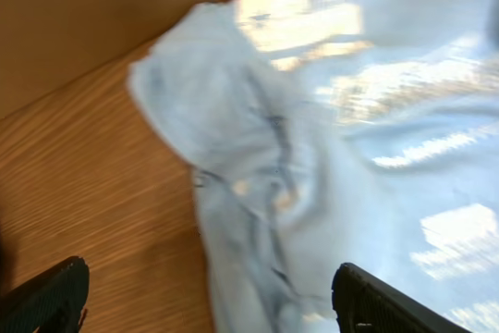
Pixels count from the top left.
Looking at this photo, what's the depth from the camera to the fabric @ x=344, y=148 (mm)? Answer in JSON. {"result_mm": 225}
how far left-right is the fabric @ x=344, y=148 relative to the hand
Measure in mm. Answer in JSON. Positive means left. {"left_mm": -99}
